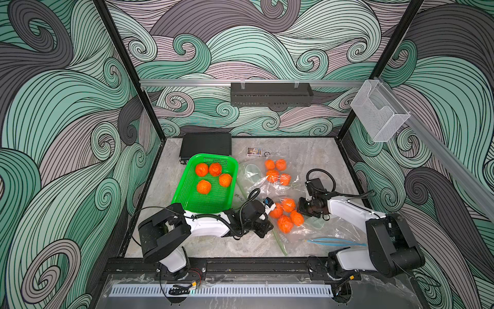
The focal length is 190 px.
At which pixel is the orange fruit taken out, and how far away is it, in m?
(202, 169), 0.987 m
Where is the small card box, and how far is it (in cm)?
(251, 152), 113.5 cm
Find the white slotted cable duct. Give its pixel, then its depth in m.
(294, 290), 0.710 m
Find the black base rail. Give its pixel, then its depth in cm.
(197, 267), 74.6 cm
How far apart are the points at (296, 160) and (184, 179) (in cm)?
64.2
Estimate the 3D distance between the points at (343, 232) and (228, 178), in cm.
57.3
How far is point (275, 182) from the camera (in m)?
0.963
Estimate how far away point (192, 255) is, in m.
0.789
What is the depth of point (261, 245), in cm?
81.3
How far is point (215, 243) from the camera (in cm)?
81.8
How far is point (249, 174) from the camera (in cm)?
101.1
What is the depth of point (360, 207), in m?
0.535
